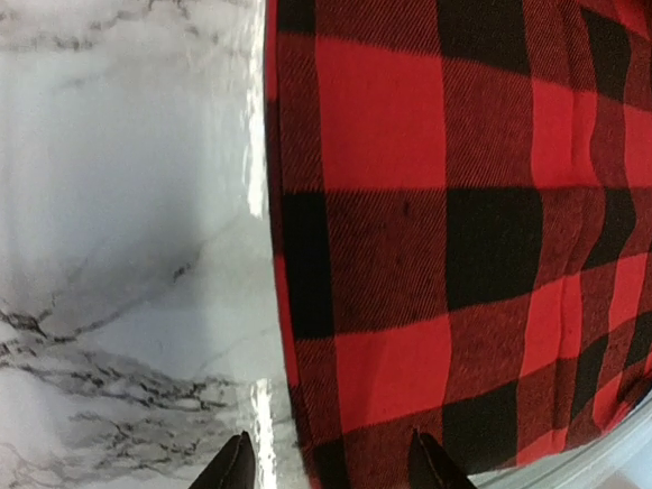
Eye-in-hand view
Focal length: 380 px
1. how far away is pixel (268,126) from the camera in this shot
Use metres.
roughly 0.089 metres
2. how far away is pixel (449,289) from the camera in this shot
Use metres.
roughly 0.114 metres
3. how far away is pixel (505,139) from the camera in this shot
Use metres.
roughly 0.111 metres
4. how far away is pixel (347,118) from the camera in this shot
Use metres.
roughly 0.093 metres
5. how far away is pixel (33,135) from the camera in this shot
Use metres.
roughly 0.070 metres
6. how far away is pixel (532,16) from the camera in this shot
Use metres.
roughly 0.105 metres
